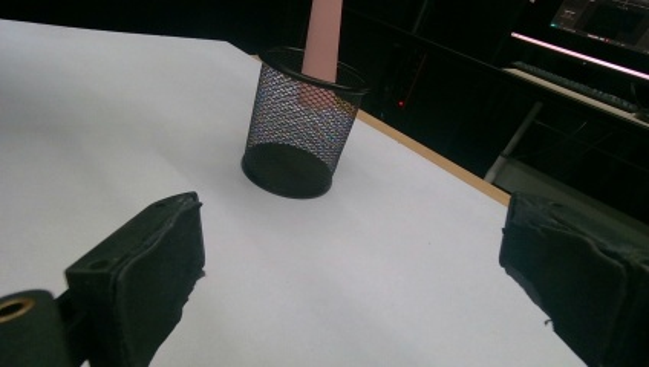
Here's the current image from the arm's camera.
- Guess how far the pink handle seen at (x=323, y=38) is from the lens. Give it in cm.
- Roughly 23 centimeters.
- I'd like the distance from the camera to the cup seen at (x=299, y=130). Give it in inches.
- Roughly 10 inches.
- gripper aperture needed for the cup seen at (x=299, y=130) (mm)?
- Roughly 75 millimeters.
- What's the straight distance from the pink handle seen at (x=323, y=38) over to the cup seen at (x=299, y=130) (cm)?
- Roughly 7 centimeters.
